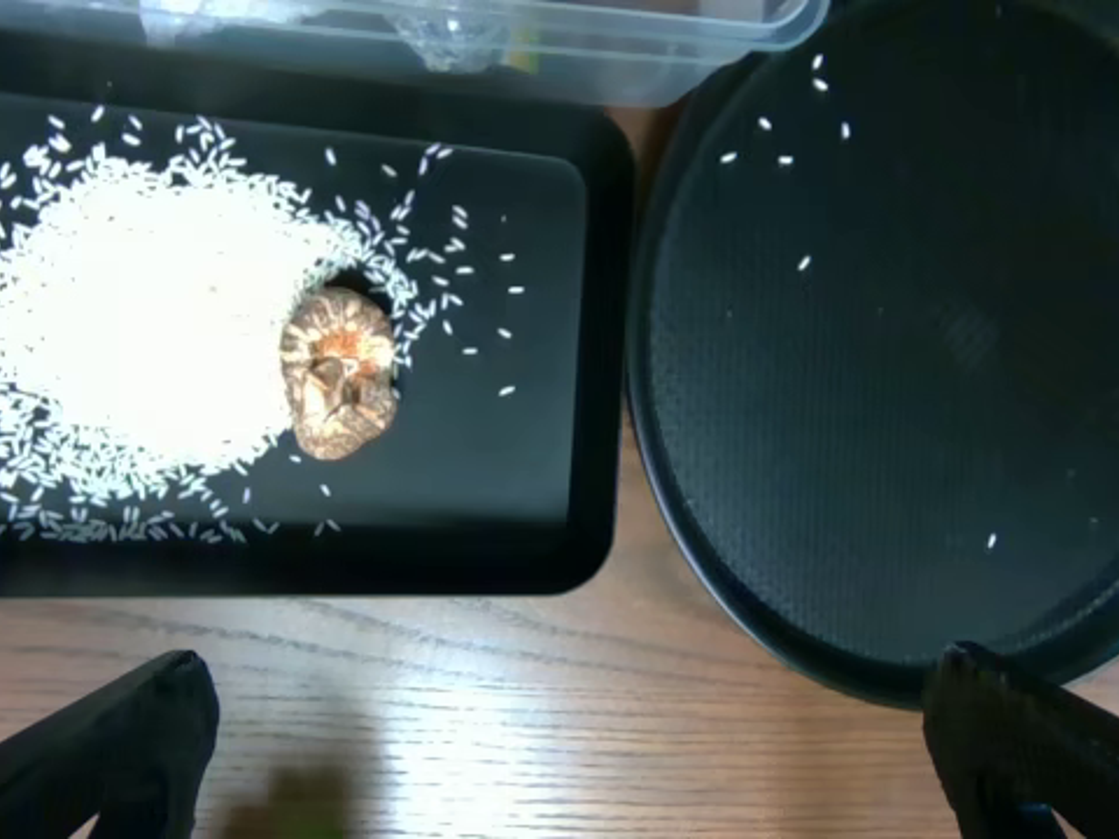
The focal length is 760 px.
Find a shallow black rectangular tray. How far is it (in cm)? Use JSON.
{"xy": [476, 497], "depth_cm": 32.4}
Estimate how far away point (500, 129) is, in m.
0.30
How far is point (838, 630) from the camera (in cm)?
36.7
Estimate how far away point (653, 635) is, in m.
0.35
